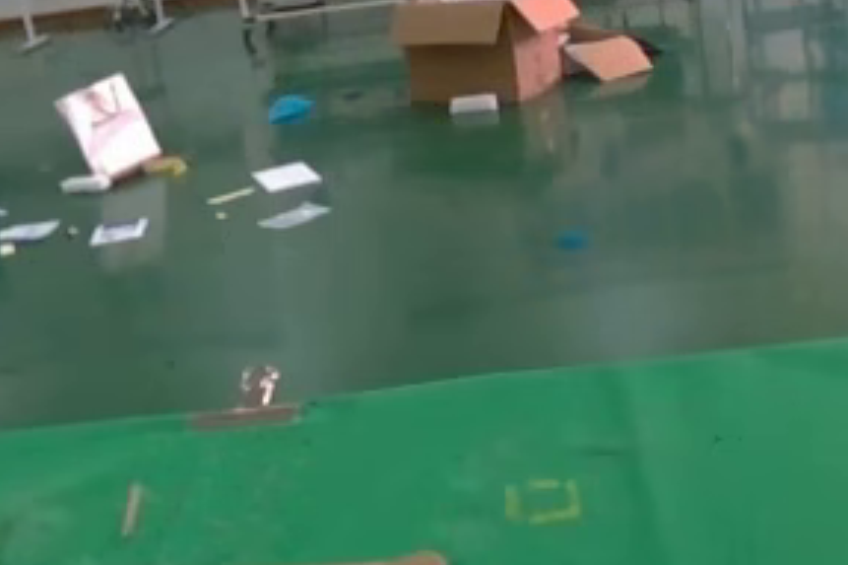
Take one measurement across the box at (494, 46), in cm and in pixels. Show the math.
True size ≈ 58.2 cm
Opposite edges: (405, 57), (561, 39)
Size in the image = √((561 − 405)² + (57 − 39)²) = 157 px
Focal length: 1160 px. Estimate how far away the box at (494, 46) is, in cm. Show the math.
Distance from the camera = focal length × true size / size in the image = 1160 × 58.2 / 157 = 430.0 cm
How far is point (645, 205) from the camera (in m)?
3.30
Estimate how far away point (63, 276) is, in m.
3.17
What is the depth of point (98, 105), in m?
3.87
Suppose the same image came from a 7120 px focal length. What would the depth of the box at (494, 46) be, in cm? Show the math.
Distance from the camera = focal length × true size / size in the image = 7120 × 58.2 / 157 = 2639.4 cm
